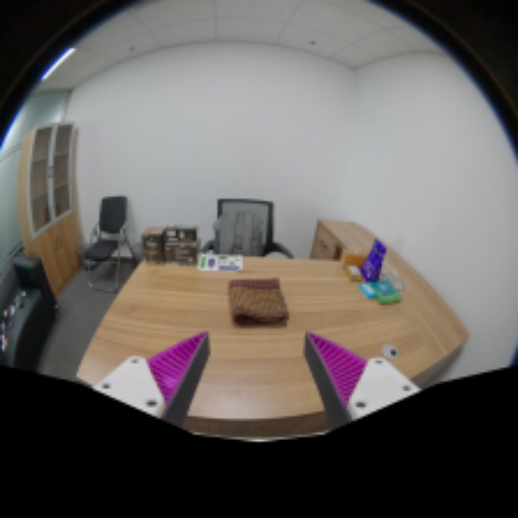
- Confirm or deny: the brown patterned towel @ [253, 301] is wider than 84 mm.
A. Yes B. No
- A
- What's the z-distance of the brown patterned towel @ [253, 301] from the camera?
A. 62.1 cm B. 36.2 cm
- A
